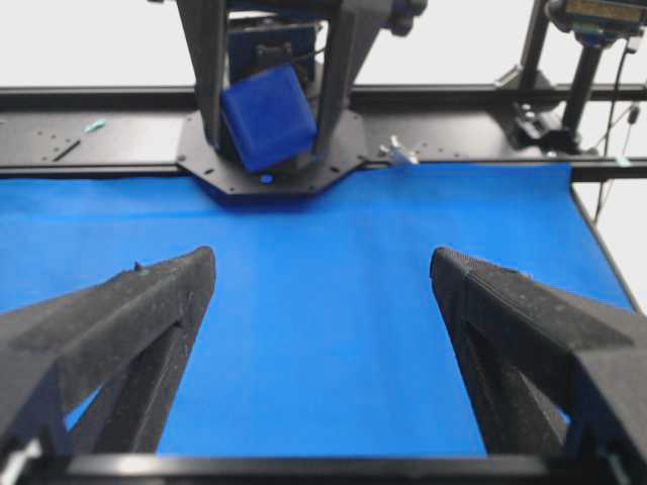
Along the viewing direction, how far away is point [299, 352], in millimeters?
525 mm
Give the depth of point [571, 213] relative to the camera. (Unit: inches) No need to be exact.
26 in
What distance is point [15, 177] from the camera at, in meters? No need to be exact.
0.67 m
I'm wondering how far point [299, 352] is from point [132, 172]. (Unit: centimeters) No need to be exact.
28 cm
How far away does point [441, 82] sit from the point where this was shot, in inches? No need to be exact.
34 in
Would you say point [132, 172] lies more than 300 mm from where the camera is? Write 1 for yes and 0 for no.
1
